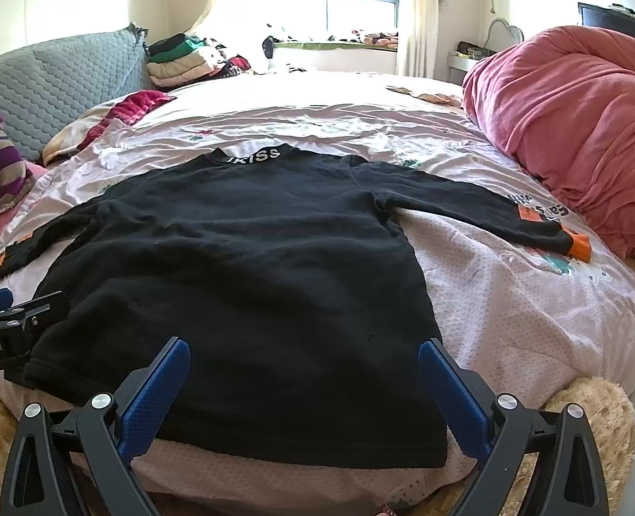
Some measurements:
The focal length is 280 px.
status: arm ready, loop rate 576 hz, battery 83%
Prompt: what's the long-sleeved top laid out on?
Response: a bed with a patterned sheet

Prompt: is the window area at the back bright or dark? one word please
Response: bright

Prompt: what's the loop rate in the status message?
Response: the loop rate is 576 hz.

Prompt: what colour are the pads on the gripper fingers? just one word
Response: blue

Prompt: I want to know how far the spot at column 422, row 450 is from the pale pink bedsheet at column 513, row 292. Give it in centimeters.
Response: 15.8 cm

